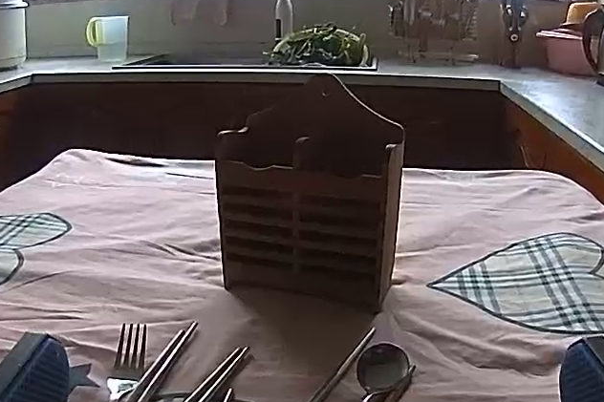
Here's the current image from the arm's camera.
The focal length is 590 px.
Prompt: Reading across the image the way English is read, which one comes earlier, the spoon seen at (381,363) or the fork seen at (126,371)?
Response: The fork

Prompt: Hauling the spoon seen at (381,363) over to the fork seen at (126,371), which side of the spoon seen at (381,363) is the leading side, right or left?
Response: Left

